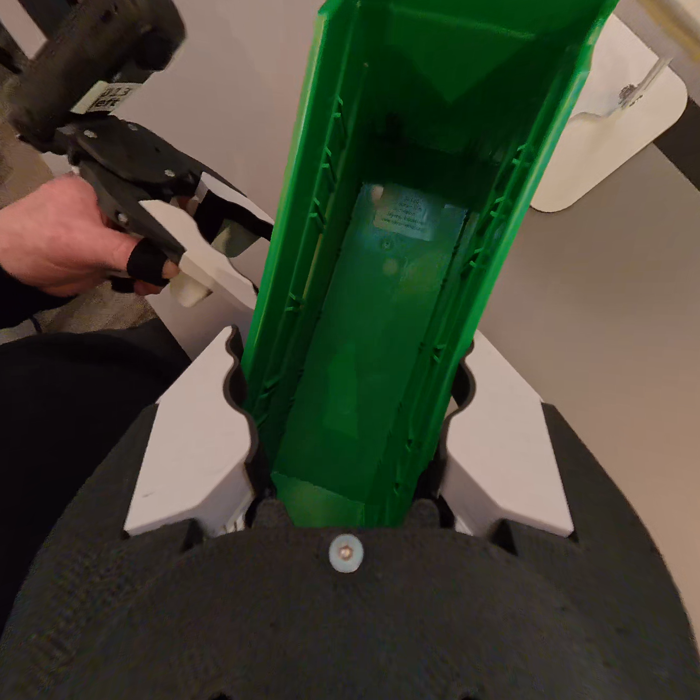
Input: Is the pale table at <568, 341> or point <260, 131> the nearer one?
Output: pale table at <568, 341>
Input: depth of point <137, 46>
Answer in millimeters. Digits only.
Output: 151
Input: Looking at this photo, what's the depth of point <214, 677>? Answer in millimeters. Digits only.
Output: 38
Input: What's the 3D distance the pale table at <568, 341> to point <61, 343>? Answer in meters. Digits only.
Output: 0.555
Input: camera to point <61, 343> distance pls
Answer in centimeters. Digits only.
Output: 32.0
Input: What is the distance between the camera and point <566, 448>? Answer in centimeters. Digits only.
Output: 7.3
